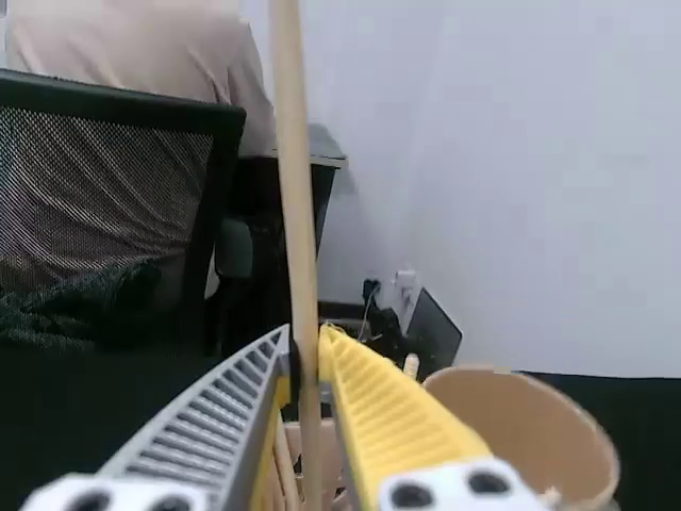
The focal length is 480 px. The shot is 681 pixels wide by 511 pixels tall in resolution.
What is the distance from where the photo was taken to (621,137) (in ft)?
2.446

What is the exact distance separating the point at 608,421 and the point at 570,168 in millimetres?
477

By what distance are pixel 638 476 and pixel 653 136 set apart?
1.594ft

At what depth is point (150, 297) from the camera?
67.2 cm

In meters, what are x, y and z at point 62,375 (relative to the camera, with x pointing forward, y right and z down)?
(0.416, -0.228, 0.108)

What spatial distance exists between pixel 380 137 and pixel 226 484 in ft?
4.679

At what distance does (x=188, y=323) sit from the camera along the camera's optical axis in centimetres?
71.7

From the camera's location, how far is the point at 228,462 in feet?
0.265

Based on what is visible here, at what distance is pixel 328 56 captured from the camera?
4.508ft

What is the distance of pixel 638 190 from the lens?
71.2 cm

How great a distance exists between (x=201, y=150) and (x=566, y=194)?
2.033ft

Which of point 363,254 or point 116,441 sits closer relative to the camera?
point 116,441

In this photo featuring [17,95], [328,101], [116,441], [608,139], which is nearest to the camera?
[116,441]

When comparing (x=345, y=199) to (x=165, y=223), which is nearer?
(x=165, y=223)

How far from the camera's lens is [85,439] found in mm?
363

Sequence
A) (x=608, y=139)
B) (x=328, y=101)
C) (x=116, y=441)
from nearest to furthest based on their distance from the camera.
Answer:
1. (x=116, y=441)
2. (x=608, y=139)
3. (x=328, y=101)

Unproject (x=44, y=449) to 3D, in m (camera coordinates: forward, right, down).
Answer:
(0.347, -0.204, 0.144)

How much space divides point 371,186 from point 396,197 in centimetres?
8.3

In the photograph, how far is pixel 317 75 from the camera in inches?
54.88

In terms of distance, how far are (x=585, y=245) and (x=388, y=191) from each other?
0.754 meters

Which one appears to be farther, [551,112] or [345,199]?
[345,199]

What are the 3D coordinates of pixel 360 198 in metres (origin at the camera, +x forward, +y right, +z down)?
(1.514, 0.098, -0.158)

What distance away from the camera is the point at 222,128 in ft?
1.933
